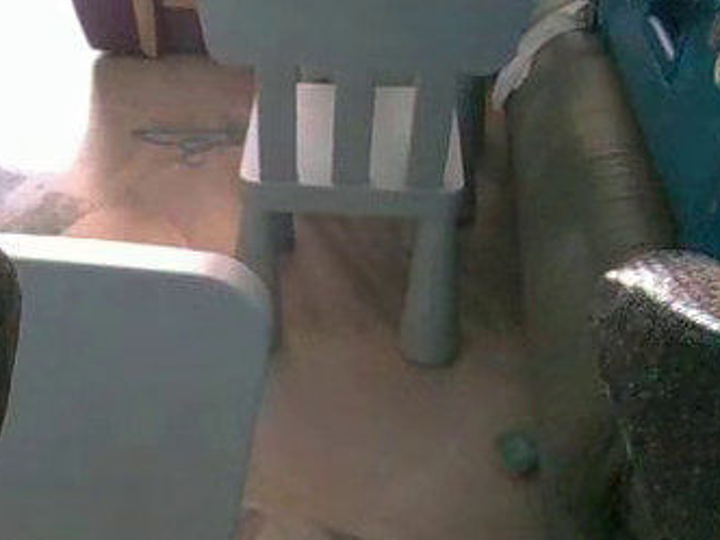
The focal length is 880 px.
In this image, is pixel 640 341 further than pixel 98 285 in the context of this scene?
No

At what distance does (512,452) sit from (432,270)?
238 millimetres

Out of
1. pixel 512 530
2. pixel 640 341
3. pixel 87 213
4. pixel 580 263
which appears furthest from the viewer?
pixel 87 213

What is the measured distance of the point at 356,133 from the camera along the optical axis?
996mm

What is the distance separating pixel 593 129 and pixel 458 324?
38.2 cm

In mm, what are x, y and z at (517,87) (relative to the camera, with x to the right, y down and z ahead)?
(190, -222, 1109)

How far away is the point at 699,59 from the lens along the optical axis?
72.0 centimetres

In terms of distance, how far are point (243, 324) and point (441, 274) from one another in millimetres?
753

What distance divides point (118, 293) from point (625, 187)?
546 mm

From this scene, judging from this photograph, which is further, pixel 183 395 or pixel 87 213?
pixel 87 213

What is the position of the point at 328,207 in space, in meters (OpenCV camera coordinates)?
(-0.038, -0.074, 1.065)

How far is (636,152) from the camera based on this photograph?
84.4cm

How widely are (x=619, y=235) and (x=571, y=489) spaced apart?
0.694 ft

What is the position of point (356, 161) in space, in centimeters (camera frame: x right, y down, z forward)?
(-0.4, -12.3, 102.3)

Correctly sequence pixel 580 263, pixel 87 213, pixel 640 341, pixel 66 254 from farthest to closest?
pixel 87 213 > pixel 580 263 > pixel 66 254 > pixel 640 341

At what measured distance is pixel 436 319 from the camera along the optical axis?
1179 mm

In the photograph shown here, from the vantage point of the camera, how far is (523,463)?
108.1 centimetres

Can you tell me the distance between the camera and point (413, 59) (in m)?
0.928

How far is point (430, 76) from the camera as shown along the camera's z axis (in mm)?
943

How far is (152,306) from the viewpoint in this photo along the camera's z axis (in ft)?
1.313

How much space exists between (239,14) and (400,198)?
29.6cm

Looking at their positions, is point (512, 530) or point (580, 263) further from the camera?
point (512, 530)

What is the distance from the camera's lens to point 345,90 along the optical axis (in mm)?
956
